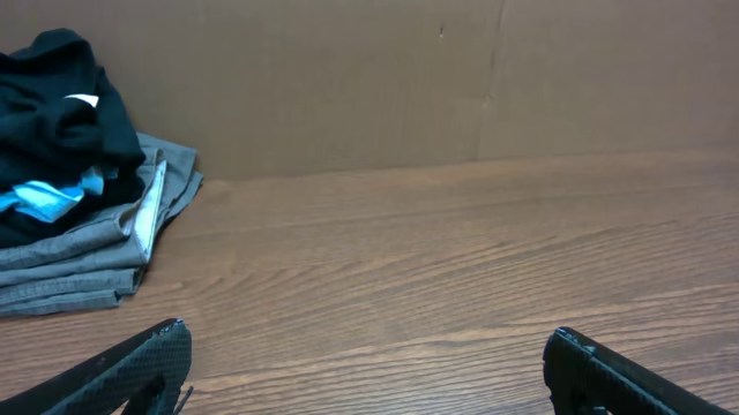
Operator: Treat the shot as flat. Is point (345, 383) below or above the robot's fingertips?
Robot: Below
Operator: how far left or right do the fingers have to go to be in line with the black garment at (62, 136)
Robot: Left by 267 millimetres
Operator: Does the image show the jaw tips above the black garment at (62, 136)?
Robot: No
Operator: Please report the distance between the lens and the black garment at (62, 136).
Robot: 322 millimetres
